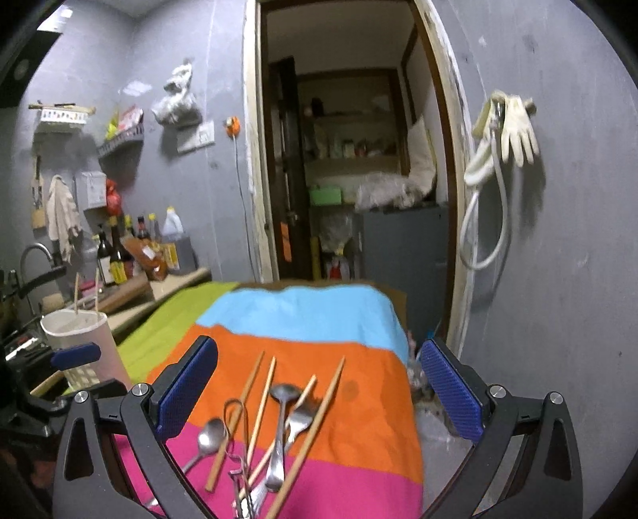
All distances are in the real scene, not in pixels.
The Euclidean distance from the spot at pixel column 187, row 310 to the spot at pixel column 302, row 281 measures 28.2 cm.
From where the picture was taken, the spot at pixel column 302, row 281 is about 59.7 cm away.
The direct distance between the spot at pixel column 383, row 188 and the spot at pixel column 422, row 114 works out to 74.0 cm.
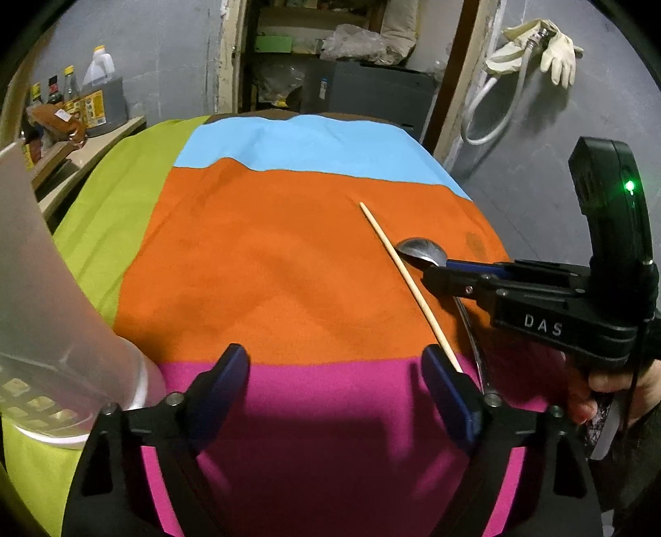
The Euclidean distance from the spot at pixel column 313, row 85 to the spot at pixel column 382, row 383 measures 128.6 cm.
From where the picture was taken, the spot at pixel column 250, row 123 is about 28.8 cm away.
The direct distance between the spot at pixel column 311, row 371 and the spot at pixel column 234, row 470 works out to 6.5 cm.
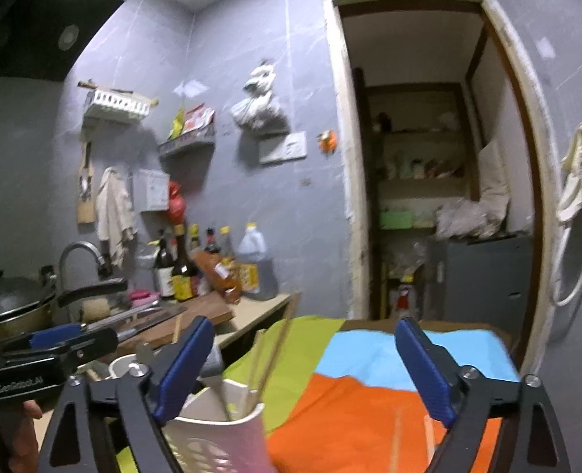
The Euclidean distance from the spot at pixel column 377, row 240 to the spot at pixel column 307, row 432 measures 146.3 cm.
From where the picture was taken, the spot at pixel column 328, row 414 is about 27.3 cm away.
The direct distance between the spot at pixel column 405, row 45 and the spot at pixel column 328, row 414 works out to 227.3 cm.
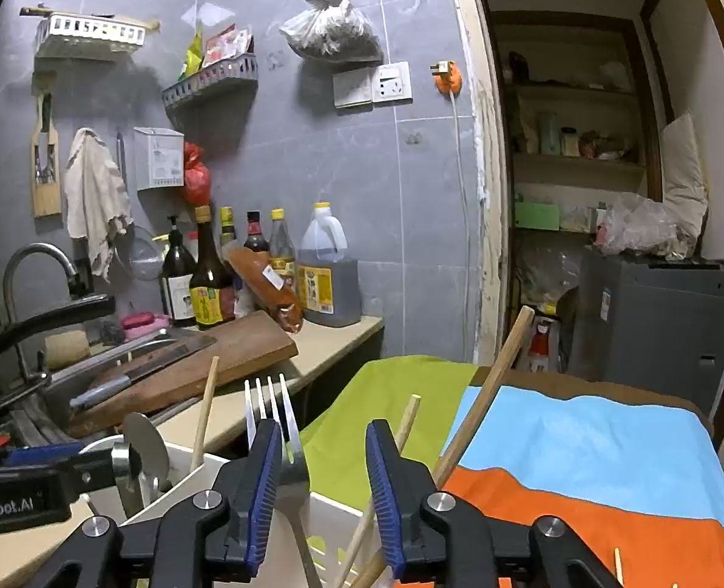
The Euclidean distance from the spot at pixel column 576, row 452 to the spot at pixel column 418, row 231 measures 52.6 cm.
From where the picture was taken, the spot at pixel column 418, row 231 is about 74.2 cm away.
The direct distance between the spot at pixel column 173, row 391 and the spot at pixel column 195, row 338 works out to 21.8 cm.
